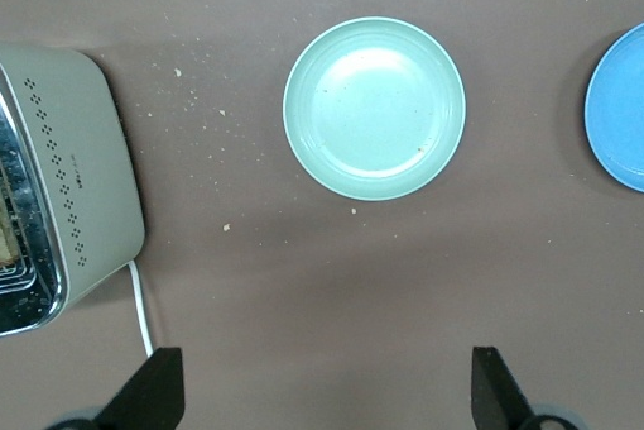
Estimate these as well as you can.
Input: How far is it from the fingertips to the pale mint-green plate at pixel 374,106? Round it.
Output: 41 cm
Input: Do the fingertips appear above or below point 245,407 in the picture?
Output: above
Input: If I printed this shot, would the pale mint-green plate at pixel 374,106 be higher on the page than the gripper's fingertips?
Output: yes
